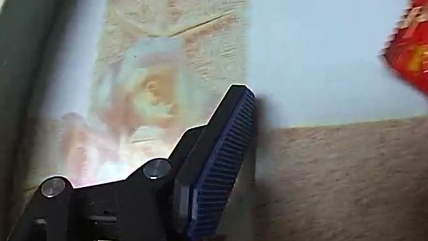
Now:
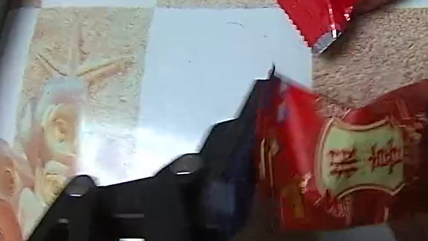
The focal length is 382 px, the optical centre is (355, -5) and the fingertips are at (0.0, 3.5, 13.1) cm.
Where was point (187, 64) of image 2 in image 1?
[294, 15]
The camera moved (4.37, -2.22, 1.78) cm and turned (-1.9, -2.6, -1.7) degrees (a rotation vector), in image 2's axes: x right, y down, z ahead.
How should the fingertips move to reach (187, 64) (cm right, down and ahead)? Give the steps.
Match in image 1: (294, 15)
Lens distortion: too large to triangulate
Depth: about 12.6 cm
Right of the camera: about -6.0 cm
Down from the camera: about 2.5 cm
From the fingertips = (right, down, depth) - fingertips = (-6.0, 2.5, 12.6) - (0.0, 3.5, 13.1) = (-6.0, -1.0, -0.5) cm
Between the fingers? no
